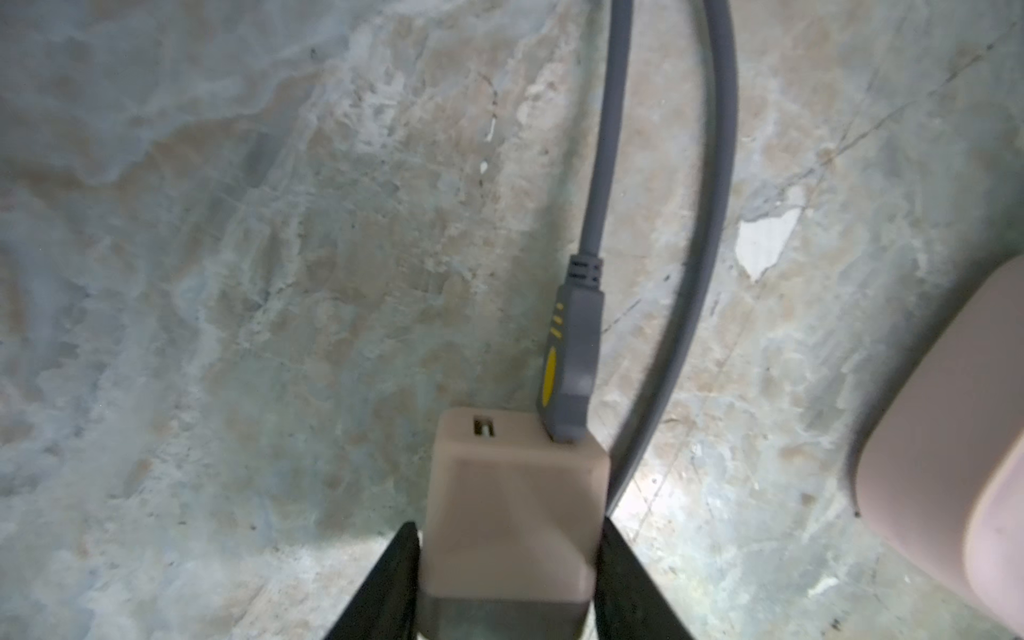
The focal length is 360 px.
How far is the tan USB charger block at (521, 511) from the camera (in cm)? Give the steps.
Physical span ≈ 3.9 cm
Edge pixels: (428, 500), (602, 521)
Span in the image = √((602 - 428)² + (521 - 500)²) = 175 px
Depth = focal length × physical span / span in the image = 360 × 3.9 / 175 = 8.0 cm
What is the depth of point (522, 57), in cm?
8.9
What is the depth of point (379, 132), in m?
0.090
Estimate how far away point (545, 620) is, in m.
0.079
